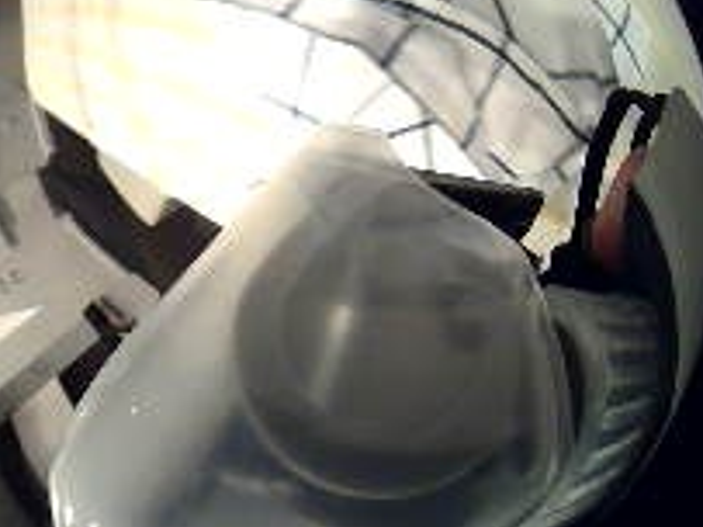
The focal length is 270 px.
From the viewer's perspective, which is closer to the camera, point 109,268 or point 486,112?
point 486,112

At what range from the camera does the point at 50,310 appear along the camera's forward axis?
5.867ft

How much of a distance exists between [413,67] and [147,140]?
30.8 cm

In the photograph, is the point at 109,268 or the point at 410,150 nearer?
the point at 410,150

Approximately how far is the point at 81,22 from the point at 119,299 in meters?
3.33

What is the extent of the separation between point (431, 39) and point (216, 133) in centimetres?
19.6

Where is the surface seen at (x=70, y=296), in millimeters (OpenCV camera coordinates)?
(-3136, 609, 2029)

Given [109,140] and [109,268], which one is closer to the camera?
[109,140]

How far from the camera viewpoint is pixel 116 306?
2317 millimetres

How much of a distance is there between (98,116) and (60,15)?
191 mm

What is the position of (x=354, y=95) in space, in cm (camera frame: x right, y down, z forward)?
(0.7, -9.0, 13.1)

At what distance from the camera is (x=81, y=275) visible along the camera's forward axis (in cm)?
221.2

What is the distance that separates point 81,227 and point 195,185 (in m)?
3.97

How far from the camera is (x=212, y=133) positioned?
0.21 m

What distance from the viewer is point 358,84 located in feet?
0.41

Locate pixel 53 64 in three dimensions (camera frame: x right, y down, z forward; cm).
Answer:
(-48.4, -32.5, 17.3)

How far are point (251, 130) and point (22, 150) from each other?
3707 mm

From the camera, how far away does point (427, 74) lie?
0.12 m

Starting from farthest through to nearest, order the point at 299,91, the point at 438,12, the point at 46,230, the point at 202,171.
the point at 46,230, the point at 202,171, the point at 299,91, the point at 438,12

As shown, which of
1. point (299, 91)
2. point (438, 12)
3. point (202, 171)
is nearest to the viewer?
point (438, 12)

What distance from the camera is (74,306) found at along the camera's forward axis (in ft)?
6.59

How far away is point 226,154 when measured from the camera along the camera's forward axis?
219mm

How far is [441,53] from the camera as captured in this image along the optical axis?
11.1cm
